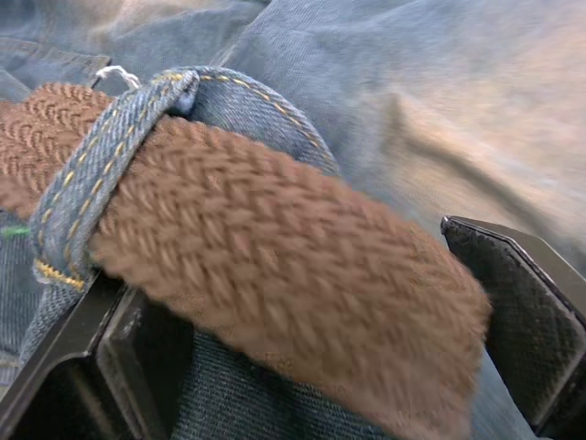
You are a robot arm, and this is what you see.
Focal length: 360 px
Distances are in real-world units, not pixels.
- If I drew a straight line from pixel (91,276) to pixel (350,75), how long would it be?
- 14.9 cm
- Compute the depth of pixel (41,100) in camera coordinates.
- 8.0 cm
- What's the depth of pixel (91,276) in this frame?
- 6.4 cm
- Say the depth of pixel (549,422).
- 6.2 cm
